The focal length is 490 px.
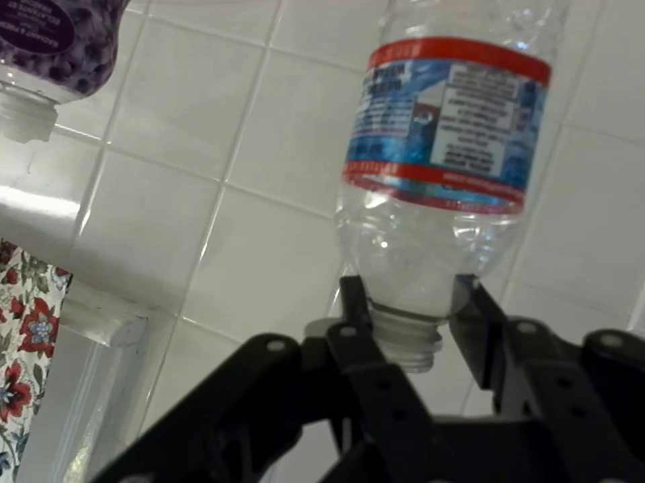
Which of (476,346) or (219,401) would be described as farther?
(476,346)

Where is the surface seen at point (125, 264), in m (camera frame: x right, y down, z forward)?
(-0.159, 0.019, 0.398)

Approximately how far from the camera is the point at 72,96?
267 millimetres

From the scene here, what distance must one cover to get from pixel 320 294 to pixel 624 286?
0.199 metres

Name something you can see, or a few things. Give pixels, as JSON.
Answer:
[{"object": "clear plastic water bottle", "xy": [446, 124]}]

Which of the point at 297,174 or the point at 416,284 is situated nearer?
the point at 416,284

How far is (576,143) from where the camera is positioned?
1.072 feet

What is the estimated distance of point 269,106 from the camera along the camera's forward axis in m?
0.381

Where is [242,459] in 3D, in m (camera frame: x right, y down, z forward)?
(-0.016, 0.044, 0.098)

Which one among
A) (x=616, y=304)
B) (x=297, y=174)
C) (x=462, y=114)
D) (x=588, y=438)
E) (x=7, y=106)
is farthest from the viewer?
(x=297, y=174)

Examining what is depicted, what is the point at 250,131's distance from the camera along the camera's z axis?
0.383m

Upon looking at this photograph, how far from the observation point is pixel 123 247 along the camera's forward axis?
1.311 feet

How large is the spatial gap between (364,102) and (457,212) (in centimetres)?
4.6

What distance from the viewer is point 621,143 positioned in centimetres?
32.0

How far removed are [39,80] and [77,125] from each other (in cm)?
18.1

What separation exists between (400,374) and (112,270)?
13.91 inches

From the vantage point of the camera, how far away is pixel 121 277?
397mm

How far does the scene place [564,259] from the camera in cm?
32.3
